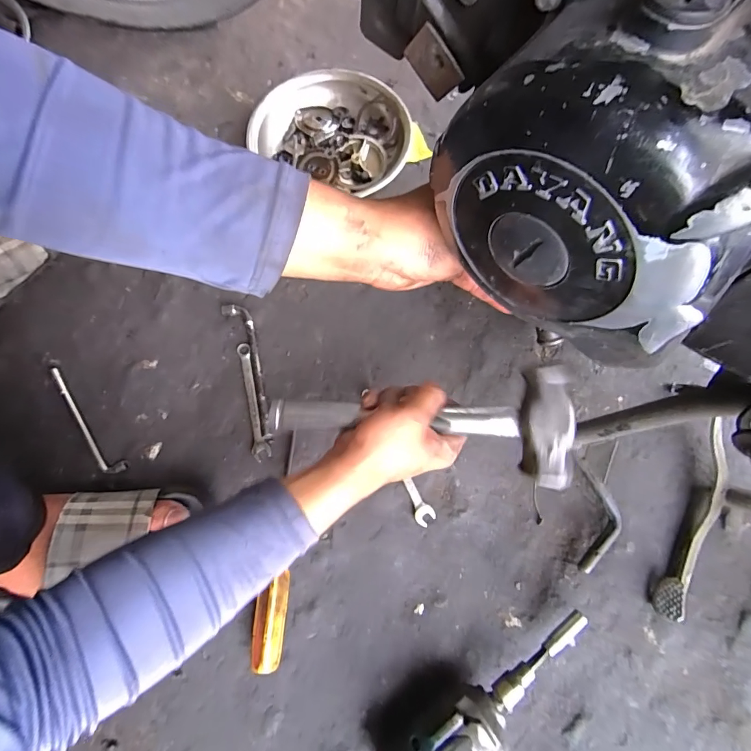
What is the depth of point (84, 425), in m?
0.44
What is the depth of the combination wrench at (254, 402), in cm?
45.1
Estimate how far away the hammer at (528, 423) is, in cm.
33.5
